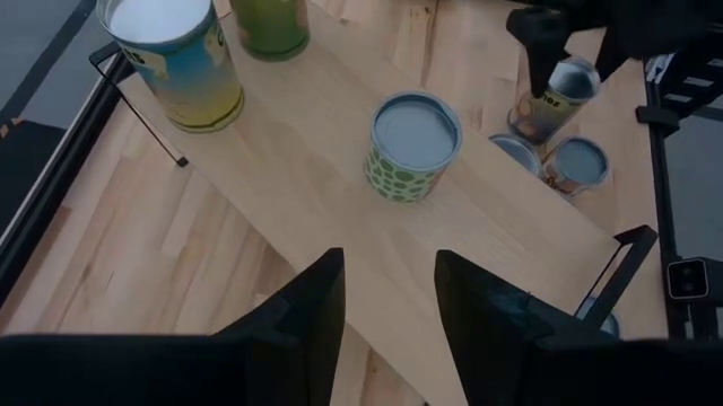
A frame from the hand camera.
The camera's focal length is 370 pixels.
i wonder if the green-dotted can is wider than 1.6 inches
yes
